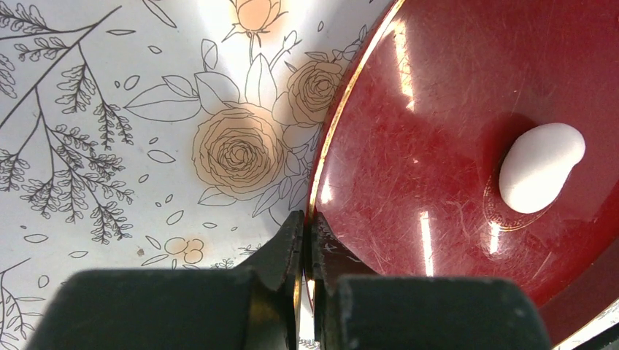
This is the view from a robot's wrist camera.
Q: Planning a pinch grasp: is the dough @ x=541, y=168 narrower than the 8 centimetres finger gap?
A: Yep.
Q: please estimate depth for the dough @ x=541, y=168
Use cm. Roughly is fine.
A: 16 centimetres.
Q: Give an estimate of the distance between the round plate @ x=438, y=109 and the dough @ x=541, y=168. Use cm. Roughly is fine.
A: 6 centimetres.
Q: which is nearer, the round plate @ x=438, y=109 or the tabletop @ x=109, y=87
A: The tabletop.
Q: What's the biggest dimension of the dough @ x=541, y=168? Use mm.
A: 51 millimetres.
